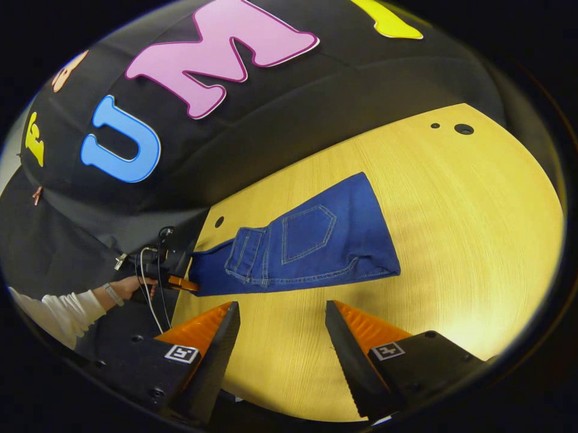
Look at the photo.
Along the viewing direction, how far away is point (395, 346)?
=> Looks like 6.7 cm.
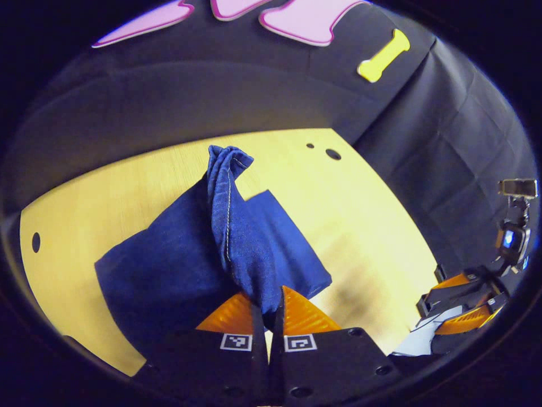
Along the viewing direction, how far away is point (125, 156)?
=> Looks like 25.1 cm.
